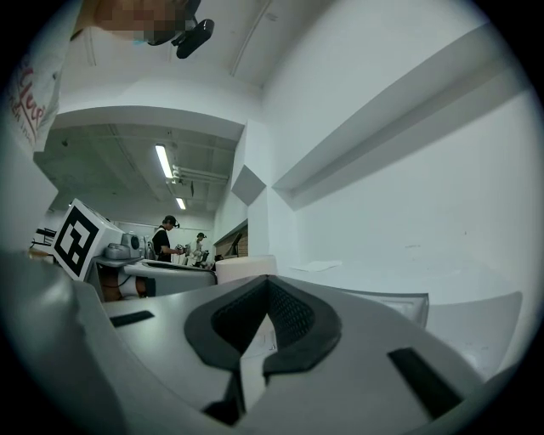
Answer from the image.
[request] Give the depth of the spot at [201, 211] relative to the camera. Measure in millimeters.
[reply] 5083 mm
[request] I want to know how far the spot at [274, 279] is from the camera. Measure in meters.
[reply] 0.104 m
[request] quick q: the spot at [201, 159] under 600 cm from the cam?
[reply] yes
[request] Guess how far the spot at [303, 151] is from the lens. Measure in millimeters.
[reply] 570 mm
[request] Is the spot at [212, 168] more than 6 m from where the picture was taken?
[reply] no
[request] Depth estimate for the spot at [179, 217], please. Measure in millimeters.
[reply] 4638 mm
